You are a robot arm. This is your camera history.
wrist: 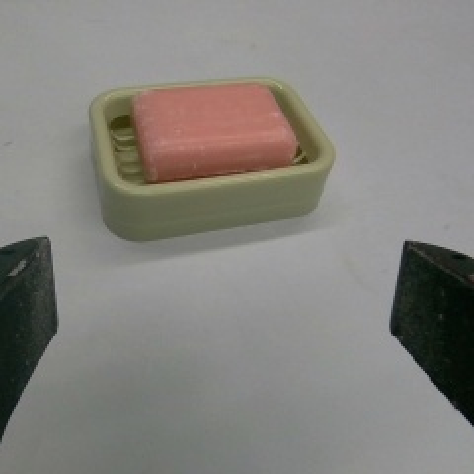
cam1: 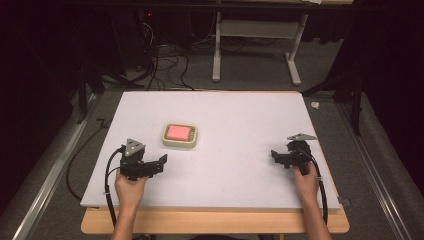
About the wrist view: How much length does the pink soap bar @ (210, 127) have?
about 3.0 inches
